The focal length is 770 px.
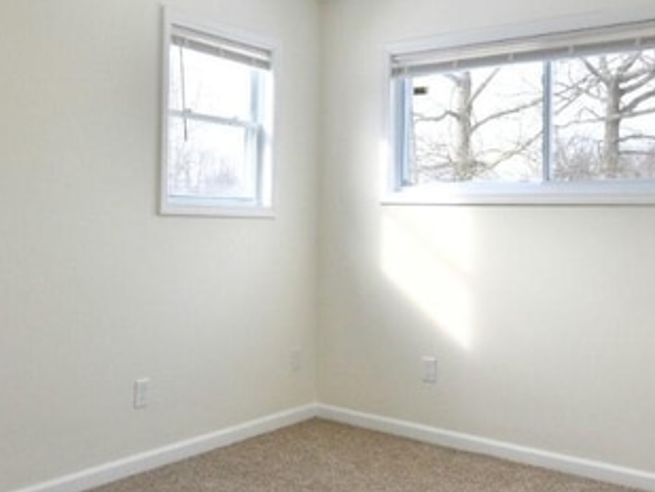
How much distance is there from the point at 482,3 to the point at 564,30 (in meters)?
0.49

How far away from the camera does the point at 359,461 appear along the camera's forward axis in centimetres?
373

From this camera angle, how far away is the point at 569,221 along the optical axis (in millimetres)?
3564

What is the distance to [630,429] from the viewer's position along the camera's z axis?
3405 millimetres

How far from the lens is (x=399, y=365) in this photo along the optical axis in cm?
418

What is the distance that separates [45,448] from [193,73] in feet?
6.03

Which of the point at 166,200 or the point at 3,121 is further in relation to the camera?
the point at 166,200

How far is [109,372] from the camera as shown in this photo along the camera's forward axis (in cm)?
347

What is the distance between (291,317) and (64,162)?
5.33ft

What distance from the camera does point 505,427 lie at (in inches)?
149

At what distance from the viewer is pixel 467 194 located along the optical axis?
12.8 feet

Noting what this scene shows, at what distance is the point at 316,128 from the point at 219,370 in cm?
148

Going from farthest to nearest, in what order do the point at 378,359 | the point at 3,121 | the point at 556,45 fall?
the point at 378,359 → the point at 556,45 → the point at 3,121

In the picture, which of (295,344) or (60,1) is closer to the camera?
(60,1)

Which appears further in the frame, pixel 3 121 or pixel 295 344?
pixel 295 344

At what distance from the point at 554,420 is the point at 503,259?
2.61ft

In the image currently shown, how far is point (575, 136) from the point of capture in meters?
3.63

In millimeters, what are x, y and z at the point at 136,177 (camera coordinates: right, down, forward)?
(-861, -317, 3544)

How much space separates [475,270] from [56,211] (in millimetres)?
1989

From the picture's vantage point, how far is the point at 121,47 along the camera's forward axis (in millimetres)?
3454

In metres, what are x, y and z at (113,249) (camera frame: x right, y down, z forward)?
(-0.94, 0.01, 3.46)

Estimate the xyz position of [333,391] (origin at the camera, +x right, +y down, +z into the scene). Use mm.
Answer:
(45, 830, 4485)

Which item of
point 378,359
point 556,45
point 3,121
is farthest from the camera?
point 378,359
